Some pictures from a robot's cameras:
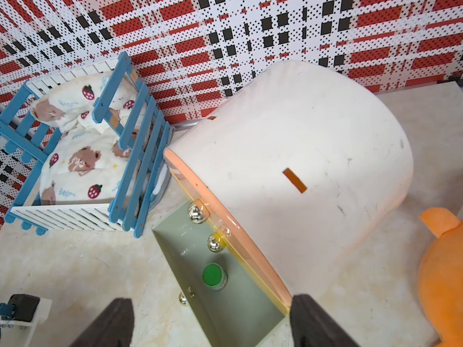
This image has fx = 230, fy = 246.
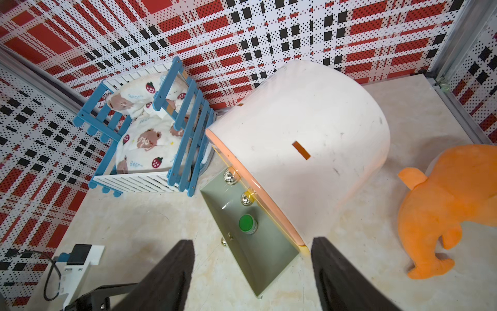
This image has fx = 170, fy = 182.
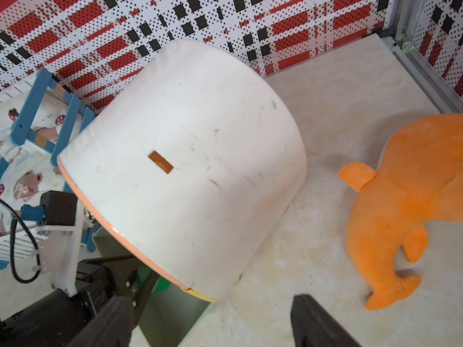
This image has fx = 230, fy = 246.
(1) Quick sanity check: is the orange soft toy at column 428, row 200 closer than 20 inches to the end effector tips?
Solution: yes
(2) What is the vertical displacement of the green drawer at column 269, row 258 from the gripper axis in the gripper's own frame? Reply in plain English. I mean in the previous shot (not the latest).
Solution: In the end effector frame, the vertical misalignment between the approach axis and the green drawer at column 269, row 258 is 10.0 inches down.
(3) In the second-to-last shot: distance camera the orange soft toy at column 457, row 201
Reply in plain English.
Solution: Measured from the camera, the orange soft toy at column 457, row 201 is 10.2 inches away.
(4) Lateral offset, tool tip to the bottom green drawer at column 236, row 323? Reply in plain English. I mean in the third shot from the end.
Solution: I need to move sideways to line up with the bottom green drawer at column 236, row 323, and the move is 1.6 inches right.
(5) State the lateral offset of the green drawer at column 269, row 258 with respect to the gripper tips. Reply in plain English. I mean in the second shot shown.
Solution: The horizontal offset in the image from the tool tip to the green drawer at column 269, row 258 is 1.5 inches right.
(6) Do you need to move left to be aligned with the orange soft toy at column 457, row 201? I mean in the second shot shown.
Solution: no
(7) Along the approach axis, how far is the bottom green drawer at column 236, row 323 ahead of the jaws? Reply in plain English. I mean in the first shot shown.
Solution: Along the gripper's pointing direction, the bottom green drawer at column 236, row 323 lies ahead of the fingertips by 6.6 inches.
